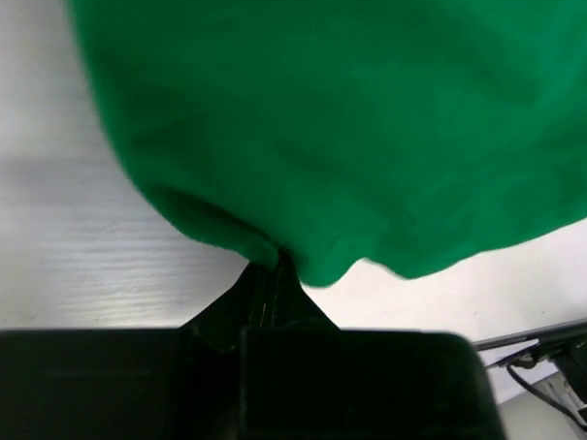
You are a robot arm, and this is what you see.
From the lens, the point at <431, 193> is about 14.3 cm away.
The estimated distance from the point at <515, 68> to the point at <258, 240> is 9.4 cm.
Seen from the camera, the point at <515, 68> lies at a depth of 10.9 cm.
